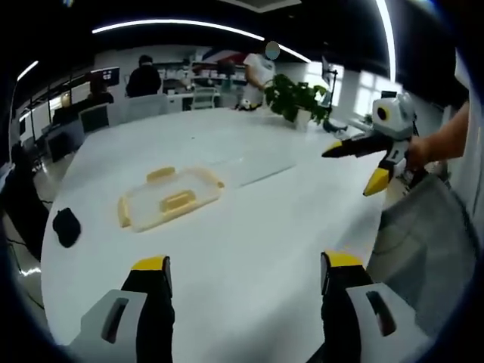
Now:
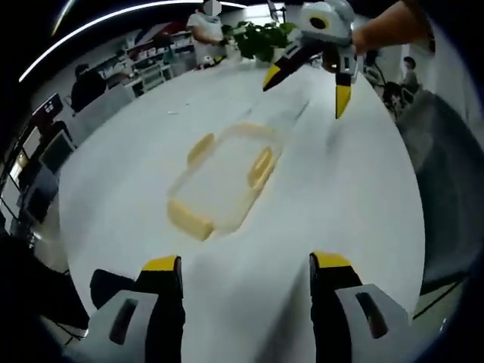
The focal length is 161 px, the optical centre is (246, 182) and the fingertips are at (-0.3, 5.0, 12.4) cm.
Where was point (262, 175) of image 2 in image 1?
[175, 209]
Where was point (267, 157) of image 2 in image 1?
[184, 198]
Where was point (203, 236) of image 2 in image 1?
[124, 225]
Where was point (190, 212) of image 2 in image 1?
[125, 210]
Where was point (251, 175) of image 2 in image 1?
[163, 204]
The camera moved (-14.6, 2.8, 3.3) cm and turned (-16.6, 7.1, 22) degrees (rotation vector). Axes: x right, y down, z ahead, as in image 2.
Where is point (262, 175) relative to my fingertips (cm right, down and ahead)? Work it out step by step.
In image 1: (175, 209)
Lens distortion: small
With the camera's turn undone = (175, 209) rotated by (16.6, -7.1, -22) degrees = (160, 193)
Disparity in x = 160 - 262 = -102 px
Pixels from centre = 160 - 246 = -86 px
Depth = (focal length * move right - pixels from centre * move ahead) / disparity = (161 * (-14.6) - (-86) * 3.3) / (-102) = (-2350.6 - (-283.8)) / (-102) = -2066.8 / (-102) = 20.3 cm
Right of the camera = (x - centre x) * depth / focal length = (262 - 246) * 20.3 / 161 = 2.0 cm
Down from the camera = (y - centre y) * depth / focal length = (175 - 182) * 20.3 / 161 = -0.9 cm
From the fingertips = (right, down, depth) - fingertips = (2.0, -0.9, 20.3) - (-0.3, 5.0, 12.4) = (2.3, -5.9, 7.9) cm
Is that point where the fingertips would close? no
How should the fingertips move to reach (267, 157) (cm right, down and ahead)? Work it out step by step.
In image 1: (184, 198)
Lens distortion: small
With the camera's turn undone = (184, 198) rotated by (16.6, -7.1, -22) degrees = (163, 179)
Disparity in x = 163 - 267 = -104 px
Pixels from centre = 163 - 246 = -83 px
Depth = (focal length * move right - pixels from centre * move ahead) / disparity = (161 * (-14.6) - (-83) * 3.3) / (-104) = (-2350.6 - (-273.9)) / (-104) = -2076.7 / (-104) = 20.0 cm
Right of the camera = (x - centre x) * depth / focal length = (267 - 246) * 20.0 / 161 = 2.6 cm
Down from the camera = (y - centre y) * depth / focal length = (157 - 182) * 20.0 / 161 = -3.1 cm
From the fingertips = (right, down, depth) - fingertips = (2.6, -3.1, 20.0) - (-0.3, 5.0, 12.4) = (2.9, -8.1, 7.6) cm
Is that point where the fingertips would close? no
